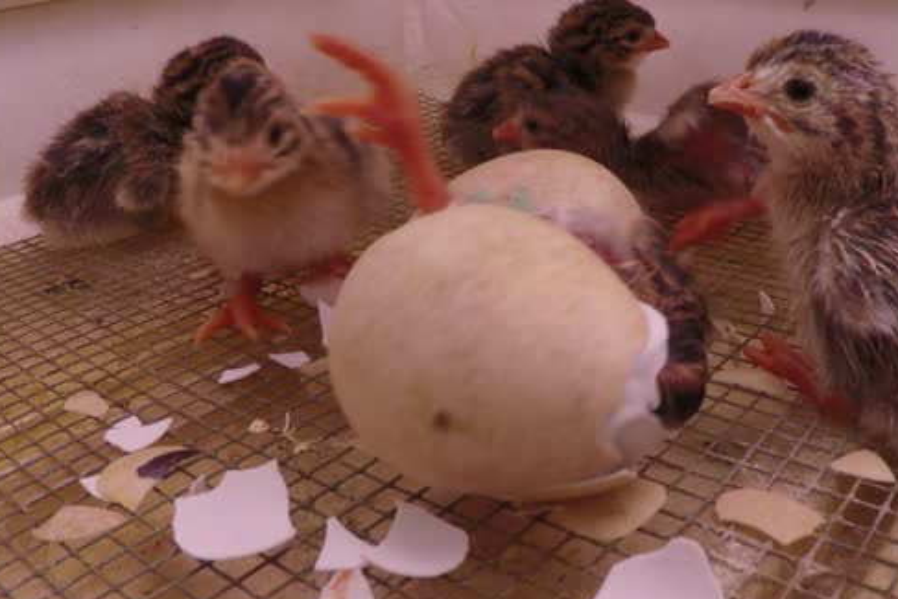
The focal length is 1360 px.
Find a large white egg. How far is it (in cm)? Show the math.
Location: (495, 356)
Endpoints: (340, 293), (661, 430)
Apparent span = √((661 − 340)² + (430 − 293)²) = 349 px
Real span ≈ 4.6 cm
Distance = focal length × real span ÷ apparent span = 1360 × 4.6 ÷ 349 = 17.9 cm
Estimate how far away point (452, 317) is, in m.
0.18
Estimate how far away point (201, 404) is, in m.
0.25
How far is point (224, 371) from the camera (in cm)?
26.0
